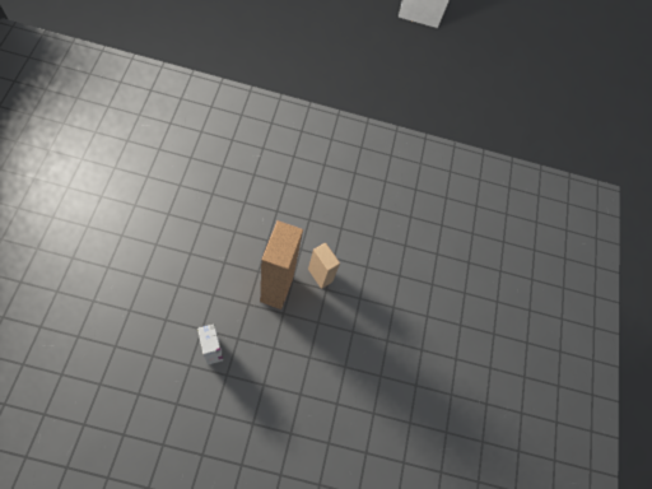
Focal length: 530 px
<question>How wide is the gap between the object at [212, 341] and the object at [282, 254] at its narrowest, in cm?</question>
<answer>7.7 cm</answer>
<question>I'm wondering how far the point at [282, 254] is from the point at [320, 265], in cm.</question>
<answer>12.5 cm</answer>
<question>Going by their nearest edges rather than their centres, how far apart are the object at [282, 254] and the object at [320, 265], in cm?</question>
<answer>2.4 cm</answer>
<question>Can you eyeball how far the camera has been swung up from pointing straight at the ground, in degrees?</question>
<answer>24 deg</answer>
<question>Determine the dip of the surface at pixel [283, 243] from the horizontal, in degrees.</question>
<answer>0 deg</answer>
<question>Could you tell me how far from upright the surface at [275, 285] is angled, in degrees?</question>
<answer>0 deg</answer>
